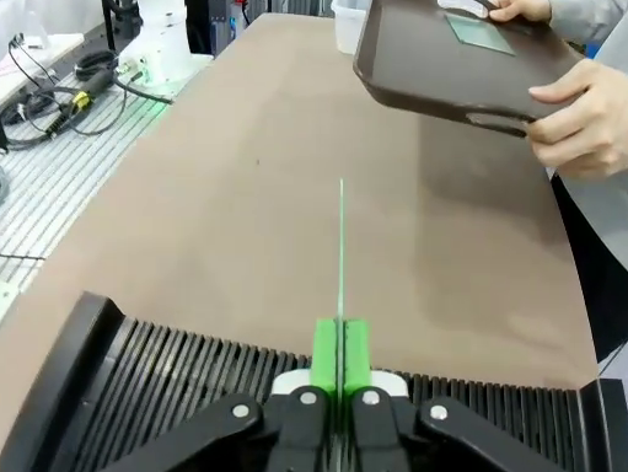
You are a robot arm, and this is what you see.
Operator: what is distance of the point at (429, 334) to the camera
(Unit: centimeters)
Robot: 39.2 cm
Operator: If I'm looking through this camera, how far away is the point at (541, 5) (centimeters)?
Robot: 54.8 cm
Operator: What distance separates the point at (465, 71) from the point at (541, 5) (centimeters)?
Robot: 27.7 cm
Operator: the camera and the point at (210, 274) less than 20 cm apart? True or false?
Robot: false
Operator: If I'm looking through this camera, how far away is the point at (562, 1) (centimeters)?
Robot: 54.1 cm
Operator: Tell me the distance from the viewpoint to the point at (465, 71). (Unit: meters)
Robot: 0.438 m
